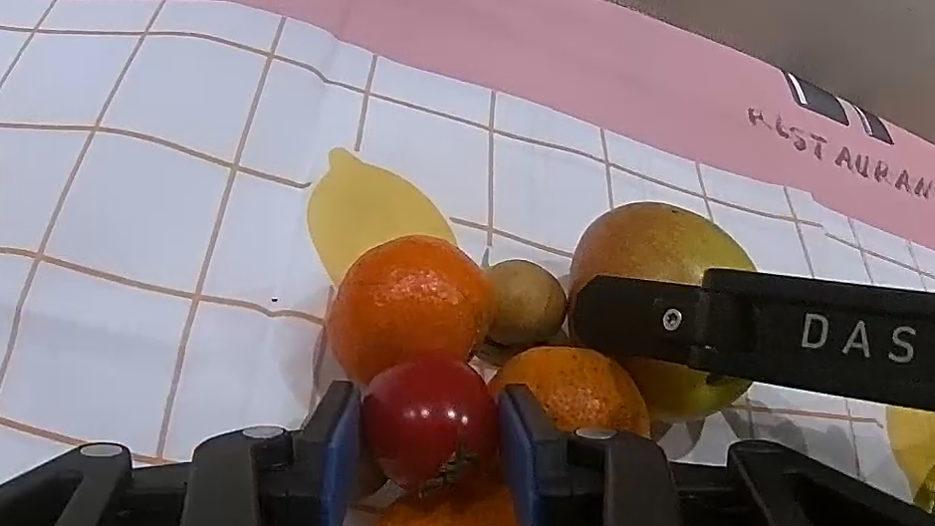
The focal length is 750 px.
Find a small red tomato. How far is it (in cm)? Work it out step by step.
Location: (430, 417)
Edges: (408, 361), (447, 480)
Size in the image = √((447 - 408)² + (480 - 361)²) = 125 px
Real size ≈ 2.6 cm
Distance = focal length × real size / size in the image = 750 × 2.6 / 125 = 15.6 cm
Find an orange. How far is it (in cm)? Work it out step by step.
Location: (413, 297)
Edges: (326, 324), (487, 285)
Size in the image = √((487 - 326)² + (324 - 285)²) = 166 px
Real size ≈ 4.1 cm
Distance = focal length × real size / size in the image = 750 × 4.1 / 166 = 18.5 cm
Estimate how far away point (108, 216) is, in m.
0.204
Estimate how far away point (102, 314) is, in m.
0.187
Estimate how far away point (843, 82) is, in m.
0.416
